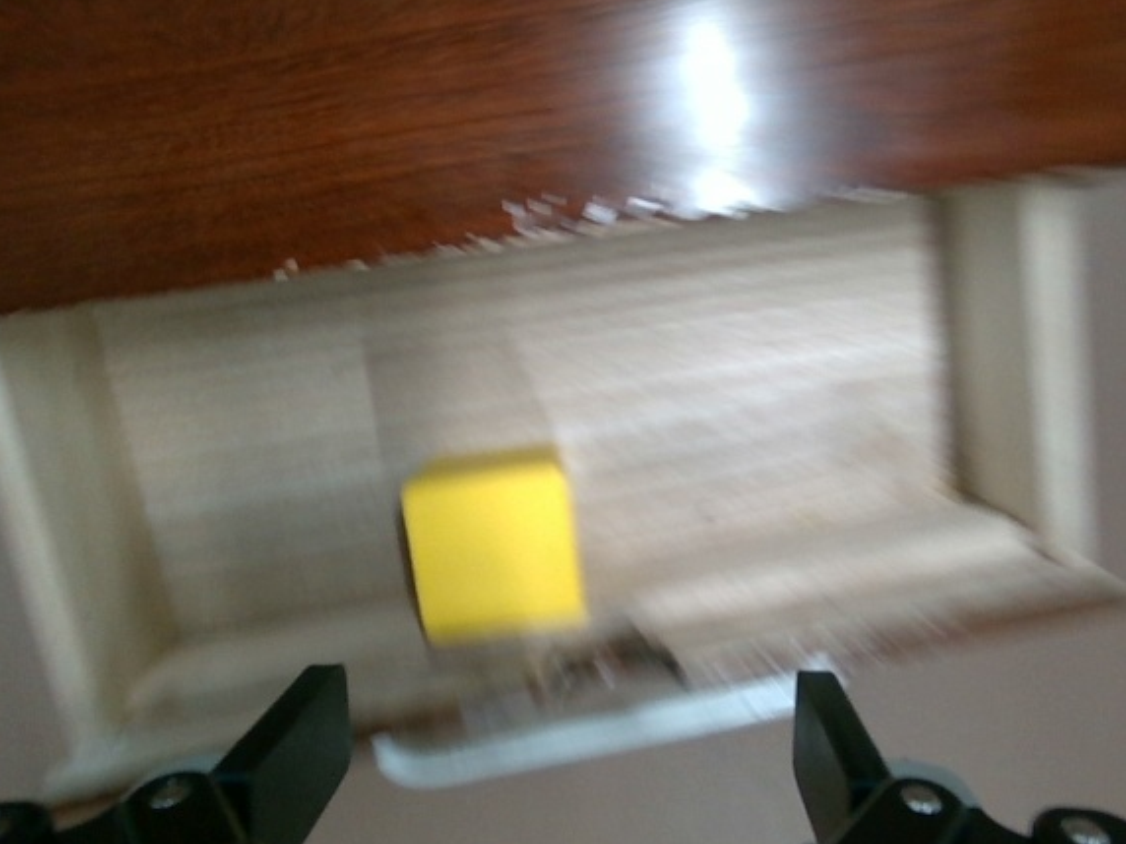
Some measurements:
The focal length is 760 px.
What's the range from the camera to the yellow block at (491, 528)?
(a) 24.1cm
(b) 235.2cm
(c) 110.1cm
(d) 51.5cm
(a) 24.1cm
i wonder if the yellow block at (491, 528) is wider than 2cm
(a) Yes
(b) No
(a) Yes
